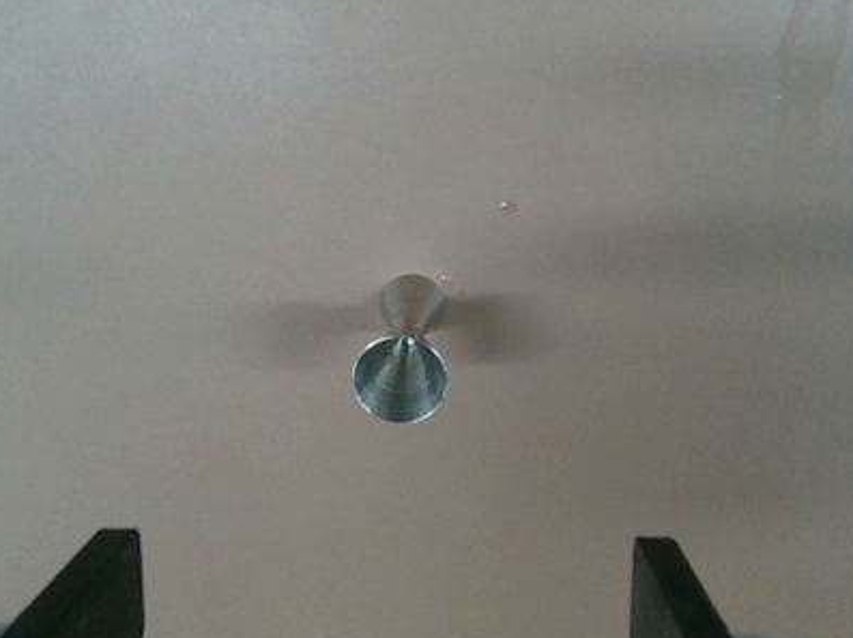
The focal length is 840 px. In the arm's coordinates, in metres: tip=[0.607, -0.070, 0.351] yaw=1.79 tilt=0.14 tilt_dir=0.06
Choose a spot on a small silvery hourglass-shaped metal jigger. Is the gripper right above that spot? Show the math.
Small silvery hourglass-shaped metal jigger: pixel (398, 377)
Going straight down, the gripper lands at: (436, 229)
Offset right in the picture ~ -0.018 m
Offset up in the picture ~ -0.059 m
Picture right, in the arm's axes = (cos(yaw), sin(yaw)) = (cos(1.79), sin(1.79)) = (-0.217, 0.976)
Picture up, in the arm's axes = (-sin(yaw), cos(yaw)) = (-0.976, -0.217)
Move = offset right * picture right + offset up * picture up = -0.018 * (-0.217, 0.976) + (-0.059) * (-0.976, -0.217) = (0.061, -0.005) m
Target = tip + move = (0.607, -0.070) + (0.061, -0.005) = (0.668, -0.075) m
Distance to move = sqrt(0.061**2 + (-0.005)**2) = 0.061 m
Lined up (within 0.02 m)? 0.061 >= 0.02, so no
